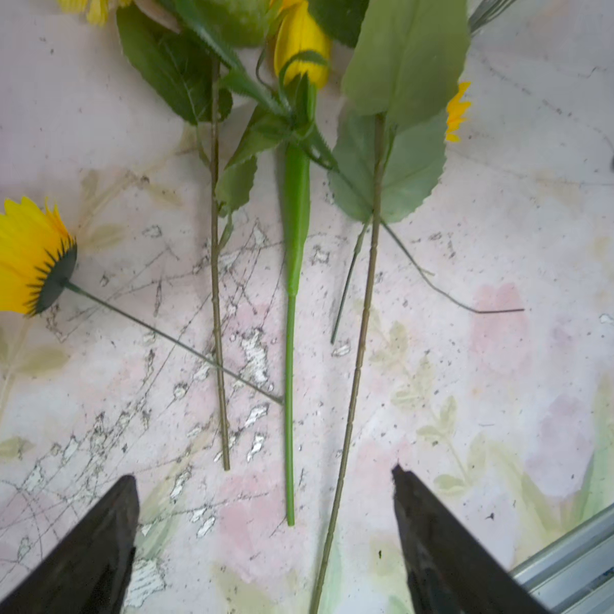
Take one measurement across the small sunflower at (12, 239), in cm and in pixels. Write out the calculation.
True size ≈ 5.1 cm
Edge pixels: (12, 200), (13, 312)
Size in the image = sqrt((13 - 12)^2 + (312 - 200)^2) = 112 px
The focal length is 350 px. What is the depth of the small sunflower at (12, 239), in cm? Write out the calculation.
Depth = focal length * true size / size in the image = 350 * 5.1 / 112 = 15.9 cm
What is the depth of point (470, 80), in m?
0.259
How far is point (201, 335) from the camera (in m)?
0.223
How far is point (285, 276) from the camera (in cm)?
23.3
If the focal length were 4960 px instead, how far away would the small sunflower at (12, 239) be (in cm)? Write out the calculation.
Depth = focal length * true size / size in the image = 4960 * 5.1 / 112 = 225.9 cm
